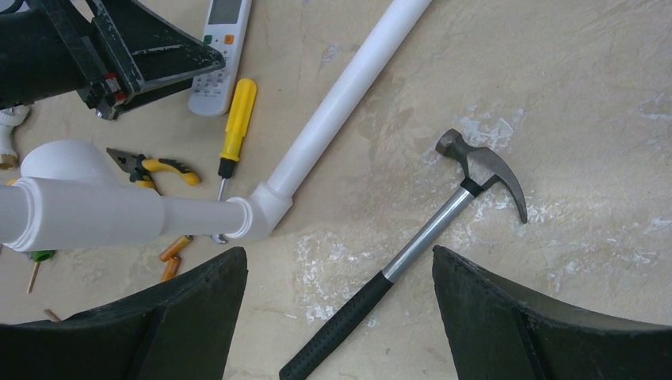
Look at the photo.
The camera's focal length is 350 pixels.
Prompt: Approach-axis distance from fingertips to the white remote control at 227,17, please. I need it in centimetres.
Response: roughly 28.2 cm

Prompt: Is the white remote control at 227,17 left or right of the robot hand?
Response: left

